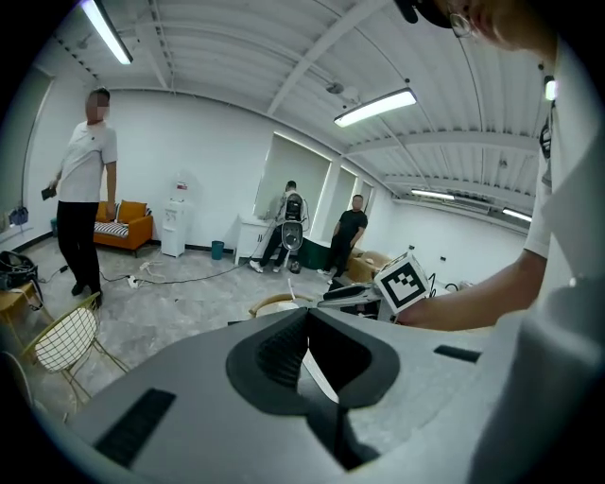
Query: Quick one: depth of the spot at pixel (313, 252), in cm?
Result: Somewhere near 281.9 cm.
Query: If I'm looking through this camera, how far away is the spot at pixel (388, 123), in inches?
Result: Depth: 64.3 in.
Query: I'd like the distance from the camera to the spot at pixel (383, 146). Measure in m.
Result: I'd estimate 2.083 m.
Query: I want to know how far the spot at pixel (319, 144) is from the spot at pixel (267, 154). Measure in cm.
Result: Approximately 122.8 cm.
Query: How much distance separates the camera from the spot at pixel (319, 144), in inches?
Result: 111.0 in, roughly.
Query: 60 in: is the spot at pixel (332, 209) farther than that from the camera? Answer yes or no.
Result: yes
